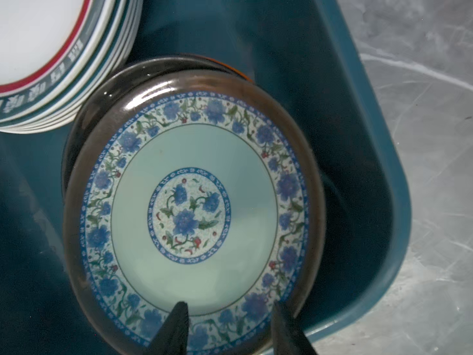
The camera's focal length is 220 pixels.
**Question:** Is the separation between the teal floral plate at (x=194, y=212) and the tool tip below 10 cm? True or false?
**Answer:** True.

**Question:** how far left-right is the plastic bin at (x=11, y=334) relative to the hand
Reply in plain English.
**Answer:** That's 14.3 cm to the left.

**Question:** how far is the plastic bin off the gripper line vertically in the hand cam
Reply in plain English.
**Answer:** Moving 5.3 cm down aligns it.

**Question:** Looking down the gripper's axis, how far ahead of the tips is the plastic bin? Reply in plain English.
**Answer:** The plastic bin is 2.3 cm ahead.

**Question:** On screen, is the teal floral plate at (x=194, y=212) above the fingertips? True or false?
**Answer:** True.

